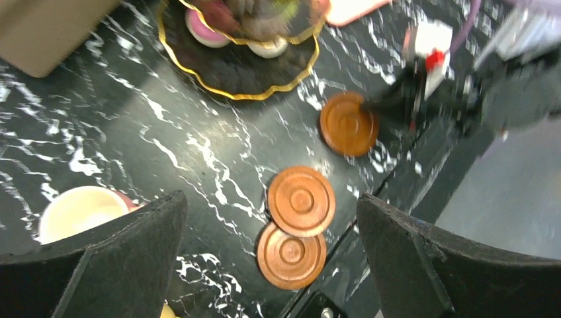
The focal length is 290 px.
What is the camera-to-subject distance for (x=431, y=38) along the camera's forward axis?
325 mm

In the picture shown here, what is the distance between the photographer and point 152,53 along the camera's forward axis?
43.2 centimetres

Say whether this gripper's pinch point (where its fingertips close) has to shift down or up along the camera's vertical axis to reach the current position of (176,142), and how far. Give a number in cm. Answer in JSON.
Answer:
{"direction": "up", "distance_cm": 4.6}

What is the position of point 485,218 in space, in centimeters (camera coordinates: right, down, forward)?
(40.2, 10.8, 54.2)

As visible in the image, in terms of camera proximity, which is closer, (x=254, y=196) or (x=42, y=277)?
(x=42, y=277)

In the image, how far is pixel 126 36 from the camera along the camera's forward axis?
1.395ft

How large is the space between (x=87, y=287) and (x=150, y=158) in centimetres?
36.9

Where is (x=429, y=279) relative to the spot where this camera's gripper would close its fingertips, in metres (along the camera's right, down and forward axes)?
(0.046, 0.015, -0.070)

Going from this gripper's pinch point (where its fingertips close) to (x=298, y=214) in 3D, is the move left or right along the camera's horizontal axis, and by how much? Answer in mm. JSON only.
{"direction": "right", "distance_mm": 37}

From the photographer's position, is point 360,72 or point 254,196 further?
point 360,72

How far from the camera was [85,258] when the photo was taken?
0.070m

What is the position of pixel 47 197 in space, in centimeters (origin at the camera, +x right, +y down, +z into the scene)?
(-30.2, 4.7, 37.5)

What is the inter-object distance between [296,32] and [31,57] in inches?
12.59

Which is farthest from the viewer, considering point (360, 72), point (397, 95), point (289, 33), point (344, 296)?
point (360, 72)

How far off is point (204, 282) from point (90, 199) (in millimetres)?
194

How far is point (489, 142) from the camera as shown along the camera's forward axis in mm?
569

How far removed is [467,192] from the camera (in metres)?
0.539

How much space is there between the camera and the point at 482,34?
0.602m

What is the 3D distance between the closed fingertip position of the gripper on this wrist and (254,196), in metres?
0.296

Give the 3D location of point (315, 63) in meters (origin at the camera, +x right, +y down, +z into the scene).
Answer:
(0.071, -0.171, 0.497)

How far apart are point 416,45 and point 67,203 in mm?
418

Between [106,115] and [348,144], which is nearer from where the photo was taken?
[106,115]

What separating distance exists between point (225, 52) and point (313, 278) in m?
0.379

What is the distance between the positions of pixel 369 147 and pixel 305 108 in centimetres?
12.7

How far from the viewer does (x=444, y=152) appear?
1.771 feet

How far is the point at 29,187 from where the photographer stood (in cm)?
37.1

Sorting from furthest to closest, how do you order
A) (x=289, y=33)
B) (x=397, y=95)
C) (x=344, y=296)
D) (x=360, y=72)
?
(x=360, y=72)
(x=344, y=296)
(x=397, y=95)
(x=289, y=33)
